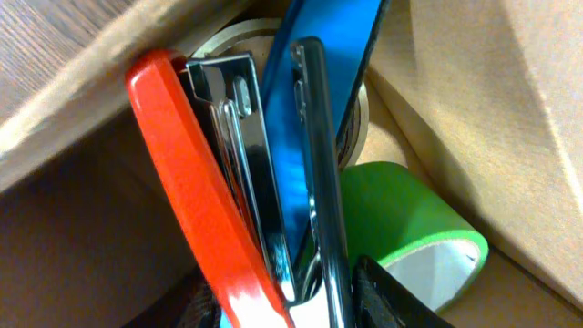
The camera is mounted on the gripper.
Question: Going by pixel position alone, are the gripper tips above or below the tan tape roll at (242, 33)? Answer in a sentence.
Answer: In the image, the gripper tips are below the tan tape roll at (242, 33).

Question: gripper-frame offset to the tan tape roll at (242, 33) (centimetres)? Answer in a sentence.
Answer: In the end effector's own frame, reaching the tan tape roll at (242, 33) takes a move of 2.0 centimetres to the left, 6.7 centimetres up and 6.3 centimetres forward.

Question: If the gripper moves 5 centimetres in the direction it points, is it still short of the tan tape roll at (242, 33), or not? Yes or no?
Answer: yes

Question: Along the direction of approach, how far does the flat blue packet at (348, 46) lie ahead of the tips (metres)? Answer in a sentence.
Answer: Along the tool axis, the flat blue packet at (348, 46) sits beyond the tool tip by 0.010 metres.

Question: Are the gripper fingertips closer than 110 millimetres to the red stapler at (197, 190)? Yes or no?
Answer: yes

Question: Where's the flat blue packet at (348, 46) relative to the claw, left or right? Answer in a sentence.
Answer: In the photo, the flat blue packet at (348, 46) is found to the right of the gripper.

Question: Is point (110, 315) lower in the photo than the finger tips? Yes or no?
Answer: Yes.

